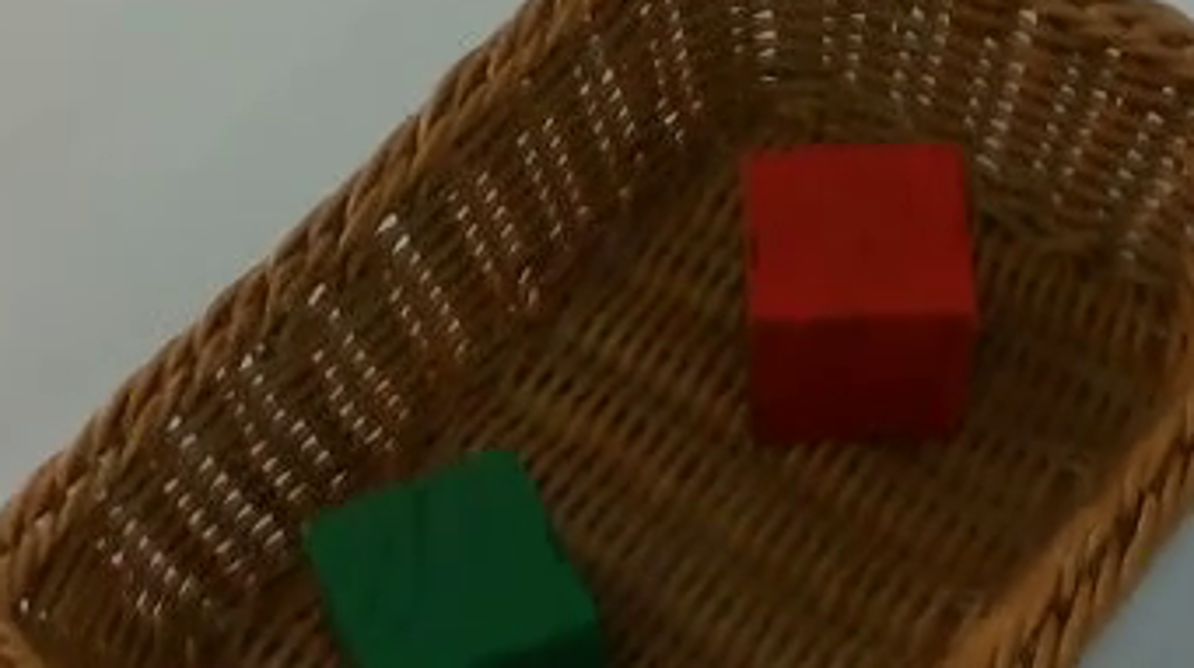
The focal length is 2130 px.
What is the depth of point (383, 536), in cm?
43.7
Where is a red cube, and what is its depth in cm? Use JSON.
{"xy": [863, 246], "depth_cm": 46.6}
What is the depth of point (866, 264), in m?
0.463
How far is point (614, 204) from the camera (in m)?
0.538
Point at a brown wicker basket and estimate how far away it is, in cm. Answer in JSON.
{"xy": [845, 627], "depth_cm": 47.8}
